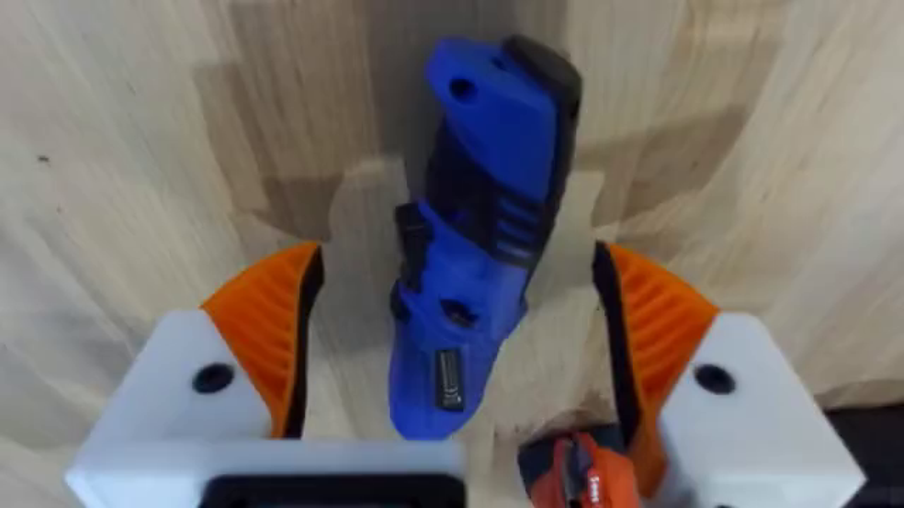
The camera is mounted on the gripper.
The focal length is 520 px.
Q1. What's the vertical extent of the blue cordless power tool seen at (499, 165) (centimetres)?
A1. 4.6 centimeters

